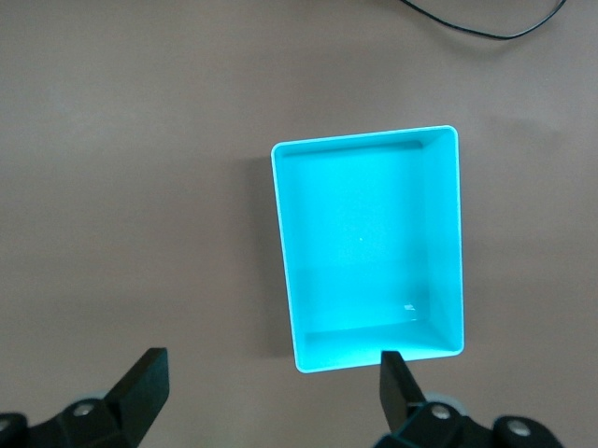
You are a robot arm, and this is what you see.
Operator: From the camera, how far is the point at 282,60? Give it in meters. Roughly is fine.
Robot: 0.54 meters
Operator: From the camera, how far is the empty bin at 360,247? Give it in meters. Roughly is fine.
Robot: 0.59 meters
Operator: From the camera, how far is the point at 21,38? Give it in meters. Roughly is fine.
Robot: 0.52 meters
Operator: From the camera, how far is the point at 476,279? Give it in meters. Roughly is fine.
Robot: 0.60 meters
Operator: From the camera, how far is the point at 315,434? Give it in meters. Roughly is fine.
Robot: 0.64 meters
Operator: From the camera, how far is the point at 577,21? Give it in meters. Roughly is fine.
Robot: 0.54 meters
